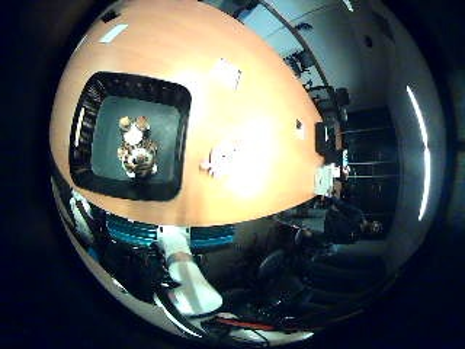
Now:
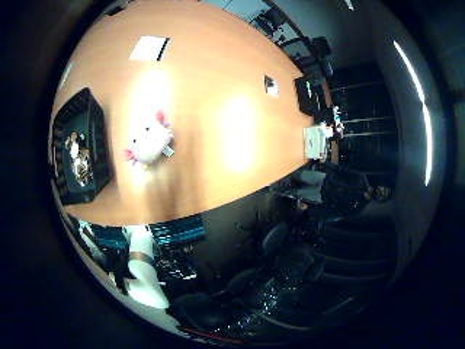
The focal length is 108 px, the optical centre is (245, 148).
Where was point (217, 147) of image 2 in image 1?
[261, 172]
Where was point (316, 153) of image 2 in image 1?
[323, 190]
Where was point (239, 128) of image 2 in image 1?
[276, 160]
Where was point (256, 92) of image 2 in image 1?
[289, 132]
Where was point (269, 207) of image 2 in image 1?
[267, 235]
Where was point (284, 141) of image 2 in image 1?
[301, 176]
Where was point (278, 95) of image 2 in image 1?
[302, 136]
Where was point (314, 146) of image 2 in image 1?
[323, 183]
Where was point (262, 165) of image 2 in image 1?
[284, 192]
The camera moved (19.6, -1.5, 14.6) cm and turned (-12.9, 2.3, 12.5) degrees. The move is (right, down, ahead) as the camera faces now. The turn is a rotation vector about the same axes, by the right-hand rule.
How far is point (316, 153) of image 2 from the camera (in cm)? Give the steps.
In image 1: (323, 190)
Lens distortion: too large to triangulate
Depth: about 98.9 cm
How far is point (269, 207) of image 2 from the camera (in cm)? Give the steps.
In image 1: (267, 235)
Lens distortion: too large to triangulate
Depth: about 183.5 cm
